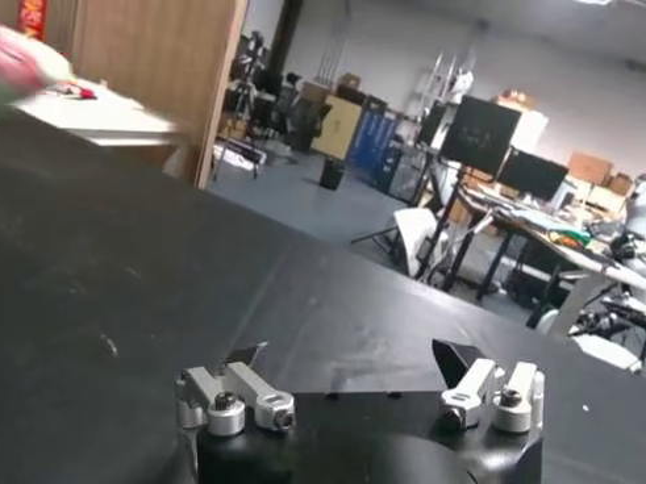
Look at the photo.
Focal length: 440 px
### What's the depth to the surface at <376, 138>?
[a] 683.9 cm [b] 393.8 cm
[a] 683.9 cm

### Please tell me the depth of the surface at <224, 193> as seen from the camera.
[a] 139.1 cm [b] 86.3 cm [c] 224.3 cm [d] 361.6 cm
[d] 361.6 cm

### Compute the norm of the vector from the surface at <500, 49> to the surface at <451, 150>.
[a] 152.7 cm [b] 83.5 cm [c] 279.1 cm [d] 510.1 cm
[d] 510.1 cm

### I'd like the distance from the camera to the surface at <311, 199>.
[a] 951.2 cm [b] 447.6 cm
[b] 447.6 cm

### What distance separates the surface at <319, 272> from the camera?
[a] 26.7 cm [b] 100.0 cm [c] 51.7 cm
[c] 51.7 cm

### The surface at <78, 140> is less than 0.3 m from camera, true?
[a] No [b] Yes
[a] No

